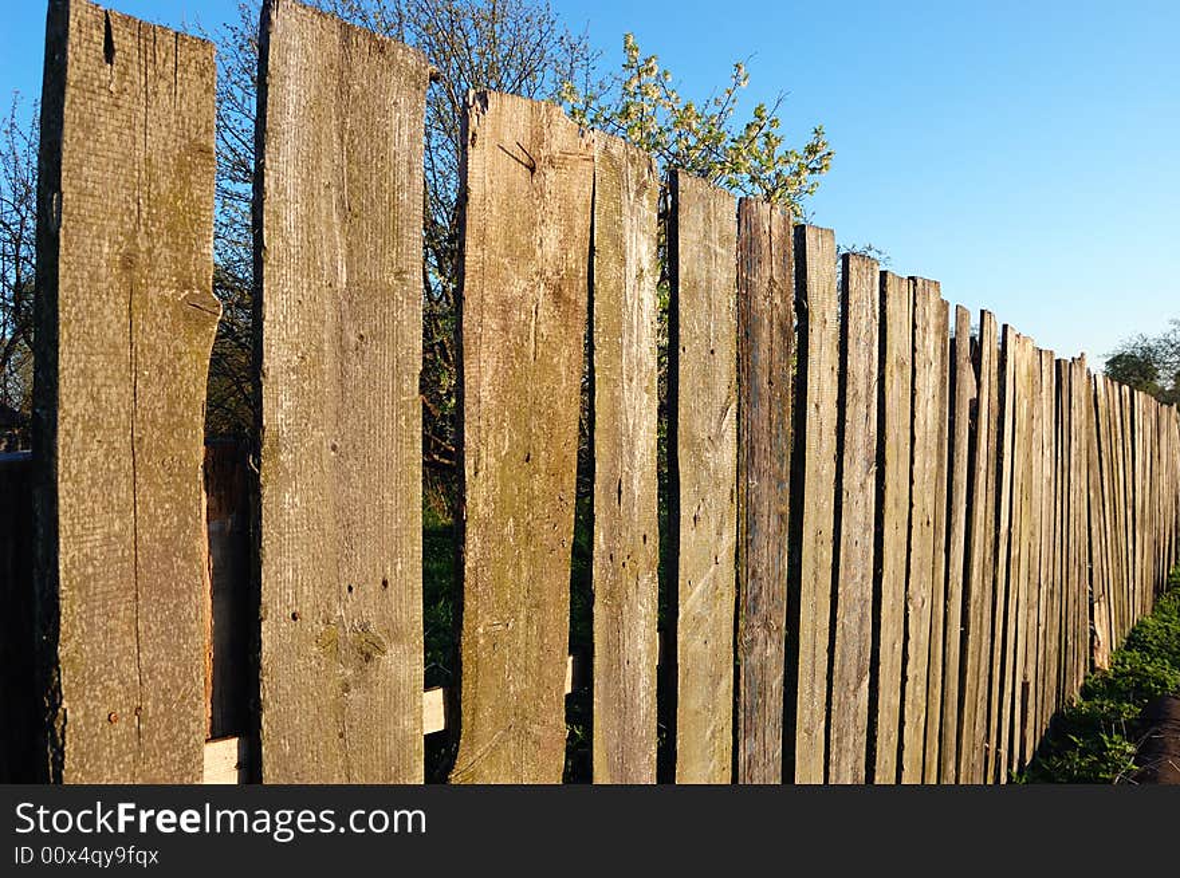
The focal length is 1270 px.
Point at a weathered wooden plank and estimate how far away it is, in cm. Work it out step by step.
Position in the image: (520, 430)
Opposite edges: (510, 779), (526, 103)
Size in the image = √((526 - 510)² + (779 - 103)²) = 676 px
Real size ≈ 80.0 cm
Distance from the camera = focal length · real size / size in the image = 1270 · 80.0 / 676 = 150.3 cm
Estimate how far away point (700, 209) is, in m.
1.735
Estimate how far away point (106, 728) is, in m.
1.229
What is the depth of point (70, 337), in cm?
118.8
